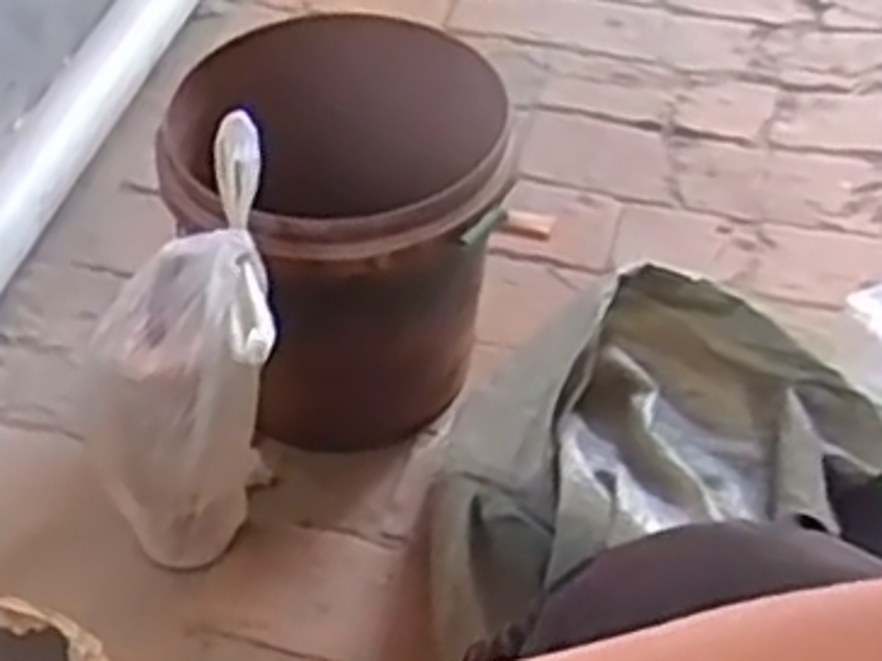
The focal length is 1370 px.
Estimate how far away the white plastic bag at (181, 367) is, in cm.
97.0
